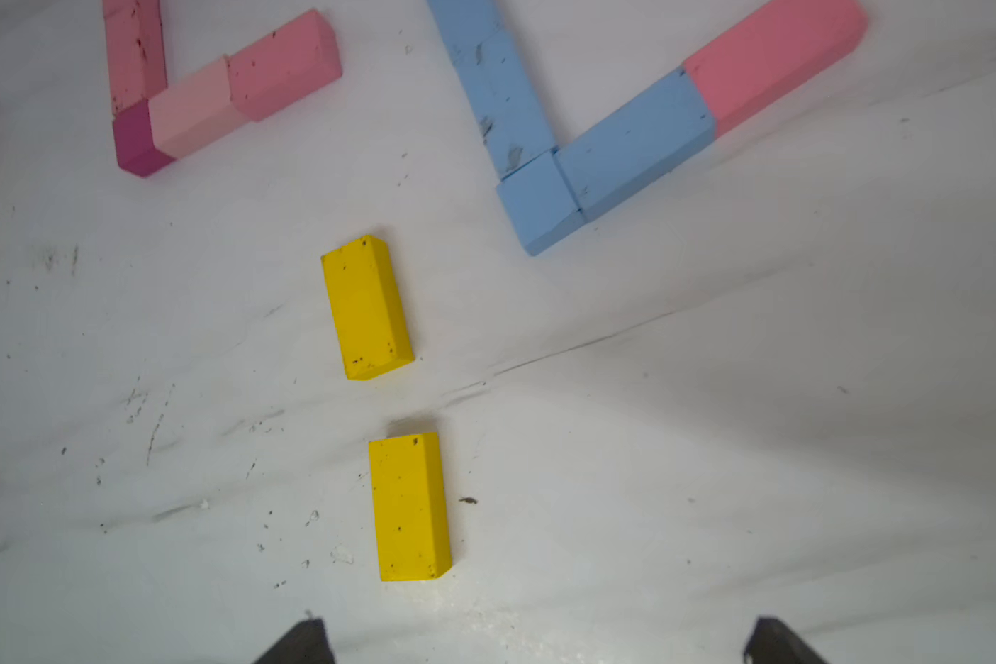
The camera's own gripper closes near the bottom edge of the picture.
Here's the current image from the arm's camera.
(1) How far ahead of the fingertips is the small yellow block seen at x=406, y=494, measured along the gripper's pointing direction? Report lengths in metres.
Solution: About 0.109 m
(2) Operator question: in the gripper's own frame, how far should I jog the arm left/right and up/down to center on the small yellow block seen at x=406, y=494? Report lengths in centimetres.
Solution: Left 6.0 cm / down 5.1 cm
